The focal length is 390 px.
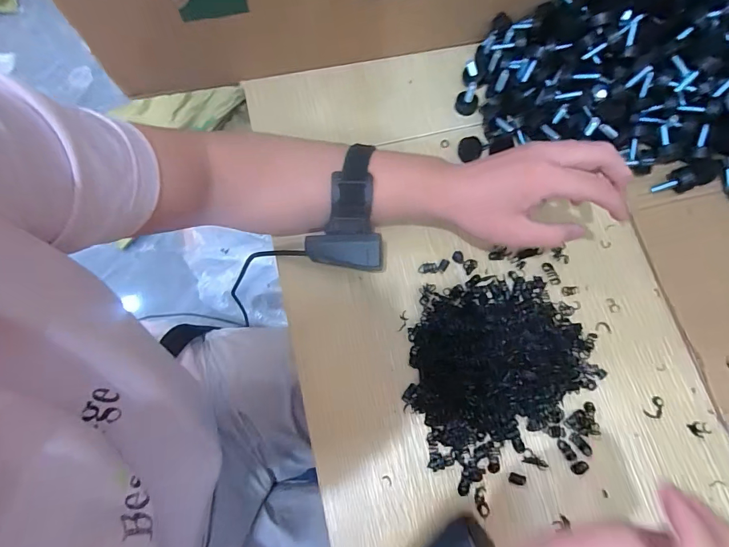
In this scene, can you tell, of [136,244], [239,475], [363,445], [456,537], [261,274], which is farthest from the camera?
[136,244]

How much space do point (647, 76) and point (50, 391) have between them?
21.36 inches

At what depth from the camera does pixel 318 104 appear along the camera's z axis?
0.431m

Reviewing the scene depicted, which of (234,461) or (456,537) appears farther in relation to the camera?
(234,461)

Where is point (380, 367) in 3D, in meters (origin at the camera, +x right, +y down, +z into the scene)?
(0.015, 0.084, 0.347)

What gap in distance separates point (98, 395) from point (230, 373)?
0.203 meters

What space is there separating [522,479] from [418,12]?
453 millimetres

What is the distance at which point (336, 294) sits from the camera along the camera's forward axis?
1.205 feet

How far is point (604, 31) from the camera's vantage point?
38.1 centimetres

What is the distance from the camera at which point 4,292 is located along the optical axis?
0.184 metres

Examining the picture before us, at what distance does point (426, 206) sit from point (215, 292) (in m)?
0.854

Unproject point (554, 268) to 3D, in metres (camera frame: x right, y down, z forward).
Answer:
(0.183, -0.005, 0.374)

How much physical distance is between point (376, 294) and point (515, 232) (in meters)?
0.136

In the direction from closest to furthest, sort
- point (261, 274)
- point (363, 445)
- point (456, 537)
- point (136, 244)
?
point (456, 537) → point (363, 445) → point (261, 274) → point (136, 244)

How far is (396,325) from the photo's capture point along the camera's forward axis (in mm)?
359

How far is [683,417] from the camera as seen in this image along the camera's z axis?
1.121ft

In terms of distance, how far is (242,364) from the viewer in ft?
1.559

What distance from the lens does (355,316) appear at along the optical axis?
36.2 cm

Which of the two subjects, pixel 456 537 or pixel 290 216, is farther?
pixel 290 216

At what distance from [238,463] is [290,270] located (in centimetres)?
25.0

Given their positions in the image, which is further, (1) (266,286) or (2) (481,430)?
(1) (266,286)

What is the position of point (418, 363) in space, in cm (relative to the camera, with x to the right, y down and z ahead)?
(4.8, 8.0, 34.4)

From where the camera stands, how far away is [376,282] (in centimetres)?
37.3
